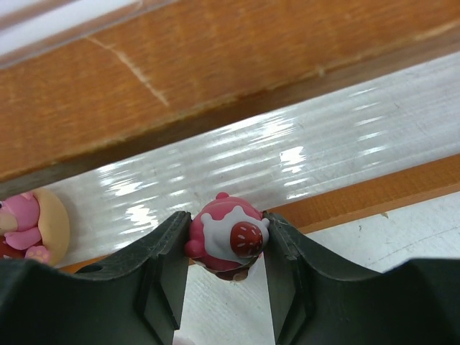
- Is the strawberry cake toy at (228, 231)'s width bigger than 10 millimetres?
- yes
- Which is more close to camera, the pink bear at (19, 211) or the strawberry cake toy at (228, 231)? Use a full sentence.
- The nearer to the camera, of the pink bear at (19, 211) and the strawberry cake toy at (228, 231), is the strawberry cake toy.
